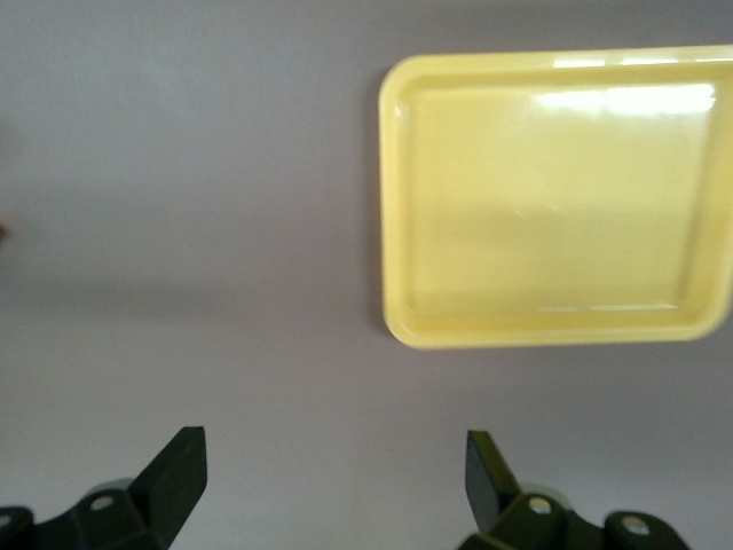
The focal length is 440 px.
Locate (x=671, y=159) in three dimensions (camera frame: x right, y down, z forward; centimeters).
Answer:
(28.5, -11.0, 41.3)

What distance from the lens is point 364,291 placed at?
1.491 ft

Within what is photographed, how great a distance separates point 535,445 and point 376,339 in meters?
0.228

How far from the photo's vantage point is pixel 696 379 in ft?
1.585

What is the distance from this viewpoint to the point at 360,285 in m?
0.452

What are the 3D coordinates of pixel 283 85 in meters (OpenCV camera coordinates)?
(-0.077, -0.171, 0.395)

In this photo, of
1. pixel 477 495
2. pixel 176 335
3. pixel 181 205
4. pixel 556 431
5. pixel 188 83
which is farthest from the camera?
pixel 556 431

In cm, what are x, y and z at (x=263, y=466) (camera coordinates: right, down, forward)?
(-12.5, 22.5, 52.2)

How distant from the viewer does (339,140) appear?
40.9cm

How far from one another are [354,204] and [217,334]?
0.660ft

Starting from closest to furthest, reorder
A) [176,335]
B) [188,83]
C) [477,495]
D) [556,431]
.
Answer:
[477,495] < [188,83] < [176,335] < [556,431]

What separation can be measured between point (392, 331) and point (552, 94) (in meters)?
0.265

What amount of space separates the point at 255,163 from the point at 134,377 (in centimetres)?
27.5

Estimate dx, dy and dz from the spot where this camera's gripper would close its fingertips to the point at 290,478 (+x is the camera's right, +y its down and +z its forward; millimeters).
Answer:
(-84, 181, 363)

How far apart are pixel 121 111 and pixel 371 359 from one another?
0.340 metres

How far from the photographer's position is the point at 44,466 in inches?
20.62

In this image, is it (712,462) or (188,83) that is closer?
(188,83)

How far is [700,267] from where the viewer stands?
0.437 metres

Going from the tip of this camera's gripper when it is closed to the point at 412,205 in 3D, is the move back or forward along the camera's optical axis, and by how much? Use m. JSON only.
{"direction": "forward", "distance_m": 0.264}

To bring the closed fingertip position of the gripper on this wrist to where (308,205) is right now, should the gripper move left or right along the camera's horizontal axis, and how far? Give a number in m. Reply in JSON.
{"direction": "left", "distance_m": 0.048}

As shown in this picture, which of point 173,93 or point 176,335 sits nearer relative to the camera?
point 173,93

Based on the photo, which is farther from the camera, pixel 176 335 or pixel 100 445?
pixel 100 445

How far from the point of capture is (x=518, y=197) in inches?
16.74

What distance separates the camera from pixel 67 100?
399 millimetres

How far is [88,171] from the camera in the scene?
418 millimetres

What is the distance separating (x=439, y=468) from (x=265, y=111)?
43.2 centimetres

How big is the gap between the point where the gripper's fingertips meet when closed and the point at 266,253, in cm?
30.5
